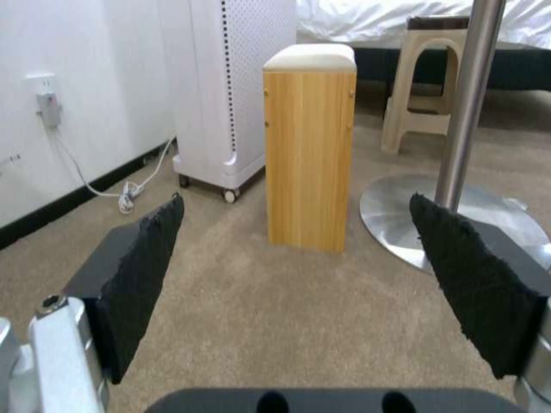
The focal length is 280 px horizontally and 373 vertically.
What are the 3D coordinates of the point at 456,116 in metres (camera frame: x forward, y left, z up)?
(0.817, -0.533, 0.193)

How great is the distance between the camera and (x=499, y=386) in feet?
1.702

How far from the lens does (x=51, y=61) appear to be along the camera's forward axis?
982 millimetres

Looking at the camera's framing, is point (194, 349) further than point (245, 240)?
No

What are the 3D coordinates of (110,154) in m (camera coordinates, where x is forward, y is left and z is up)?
(1.226, 0.728, 0.165)

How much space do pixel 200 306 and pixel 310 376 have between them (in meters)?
0.306

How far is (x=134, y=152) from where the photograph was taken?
133.5 centimetres

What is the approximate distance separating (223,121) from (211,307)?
1.620ft

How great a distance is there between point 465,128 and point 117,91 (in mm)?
1327

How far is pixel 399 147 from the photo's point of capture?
145.4cm

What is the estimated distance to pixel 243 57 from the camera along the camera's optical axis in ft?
3.181

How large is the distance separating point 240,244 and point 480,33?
79.7cm

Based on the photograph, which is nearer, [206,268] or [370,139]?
[206,268]

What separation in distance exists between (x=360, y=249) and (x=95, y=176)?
1.091 m

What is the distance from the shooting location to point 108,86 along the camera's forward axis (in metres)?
1.175

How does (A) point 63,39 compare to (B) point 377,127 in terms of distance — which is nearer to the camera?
(A) point 63,39

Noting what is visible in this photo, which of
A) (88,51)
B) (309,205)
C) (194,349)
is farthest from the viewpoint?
(88,51)

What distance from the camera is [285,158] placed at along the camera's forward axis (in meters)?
0.776

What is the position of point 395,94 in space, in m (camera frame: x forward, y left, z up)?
(1.370, -0.590, 0.406)

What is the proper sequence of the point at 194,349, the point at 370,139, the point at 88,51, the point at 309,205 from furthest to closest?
the point at 370,139 > the point at 88,51 > the point at 309,205 > the point at 194,349

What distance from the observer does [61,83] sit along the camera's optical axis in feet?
3.340

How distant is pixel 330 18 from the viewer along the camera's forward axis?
1.835m

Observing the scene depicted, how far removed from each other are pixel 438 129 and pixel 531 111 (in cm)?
110.5
